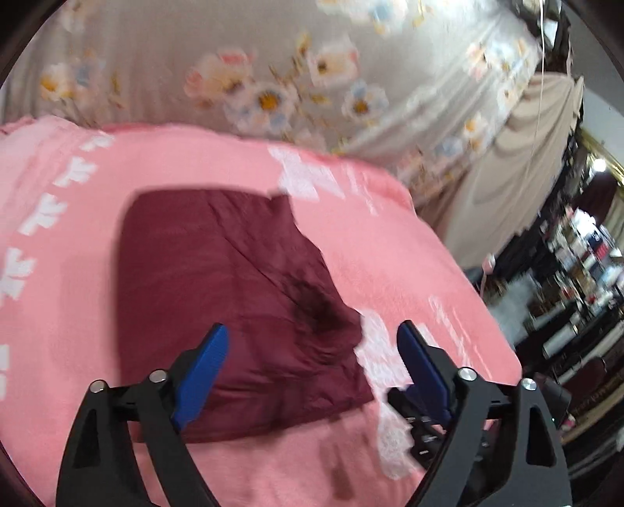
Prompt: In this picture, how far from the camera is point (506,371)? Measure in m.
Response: 0.415 meters.

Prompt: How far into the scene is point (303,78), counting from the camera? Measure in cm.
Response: 54.2 centimeters.

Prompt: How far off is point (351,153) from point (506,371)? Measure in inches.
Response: 33.4 inches.

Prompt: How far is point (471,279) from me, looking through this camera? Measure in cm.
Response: 118.8 centimeters.

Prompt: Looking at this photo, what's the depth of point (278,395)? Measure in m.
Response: 0.199 meters.

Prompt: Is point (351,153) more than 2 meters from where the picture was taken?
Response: No.

